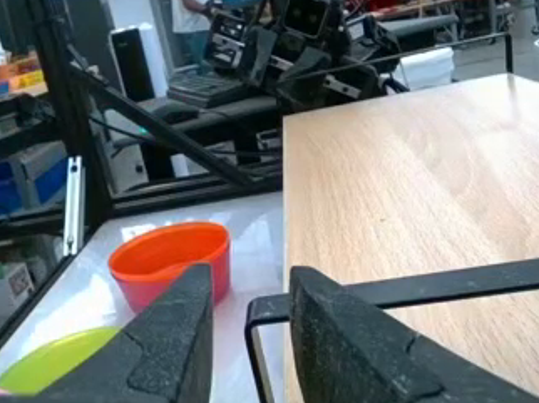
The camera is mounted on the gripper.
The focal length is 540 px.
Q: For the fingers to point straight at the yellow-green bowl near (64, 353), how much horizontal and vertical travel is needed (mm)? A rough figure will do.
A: 120 millimetres left, 208 millimetres down.
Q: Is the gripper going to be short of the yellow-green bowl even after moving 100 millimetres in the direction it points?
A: Yes.
